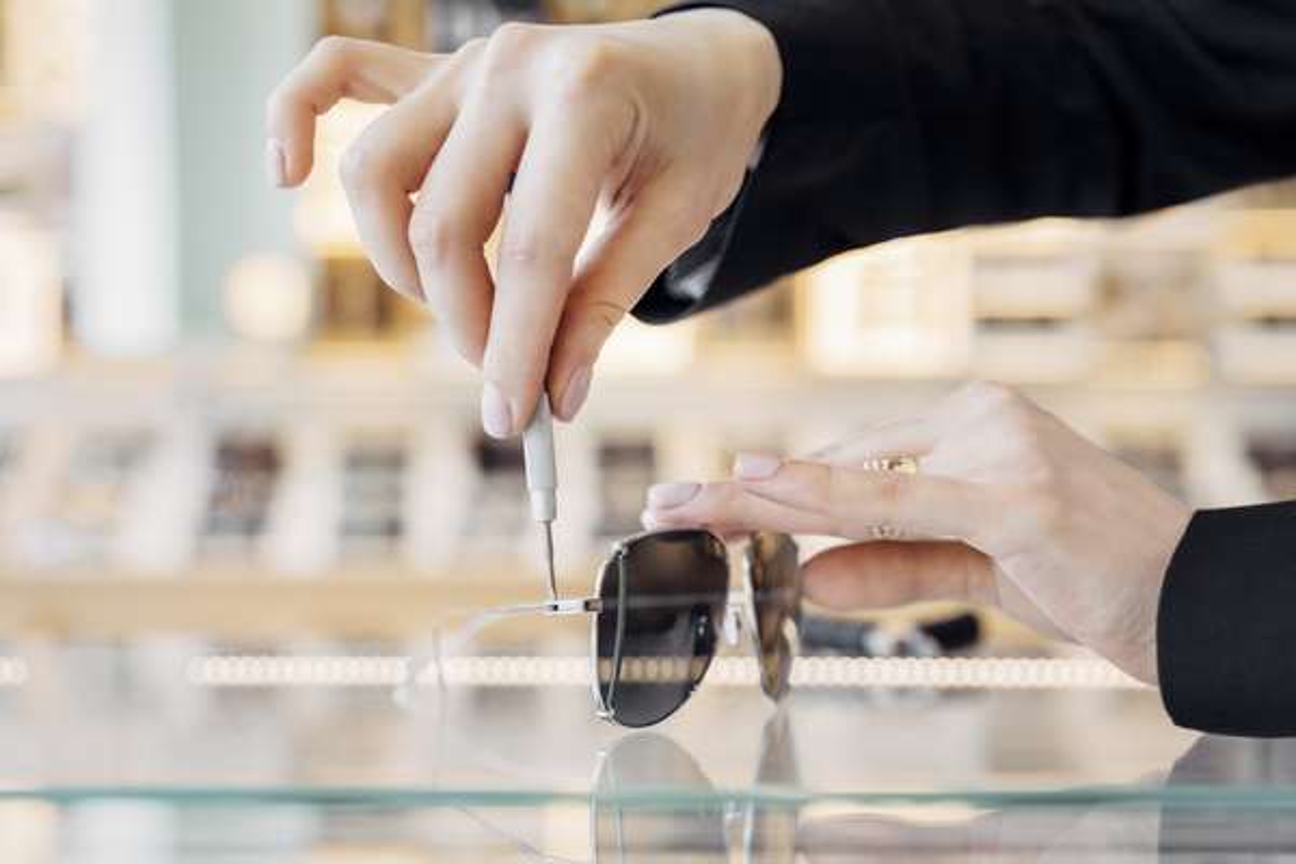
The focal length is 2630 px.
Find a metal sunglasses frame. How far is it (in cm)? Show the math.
Pixel: (592, 608)
Opposite edges: (411, 664), (795, 603)
Size in pixels = √((795 - 411)² + (664 - 603)²) = 389 px
Real size ≈ 11.2 cm
Distance from the camera = focal length · real size / size in pixels = 2630 · 11.2 / 389 = 75.7 cm
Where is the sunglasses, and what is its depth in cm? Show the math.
Pixel: (677, 616)
Opposite edges: (443, 655), (798, 590)
Size in pixels = √((798 - 443)² + (655 - 590)²) = 361 px
Real size ≈ 9.9 cm
Distance from the camera = focal length · real size / size in pixels = 2630 · 9.9 / 361 = 72.1 cm
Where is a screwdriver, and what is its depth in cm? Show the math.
Pixel: (543, 480)
Opposite edges: (541, 394), (551, 599)
Size in pixels = √((551 - 541)² + (599 - 394)²) = 205 px
Real size ≈ 5.3 cm
Distance from the camera = focal length · real size / size in pixels = 2630 · 5.3 / 205 = 68.0 cm
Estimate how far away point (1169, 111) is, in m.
0.858
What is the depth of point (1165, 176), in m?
0.873
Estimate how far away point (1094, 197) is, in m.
0.865
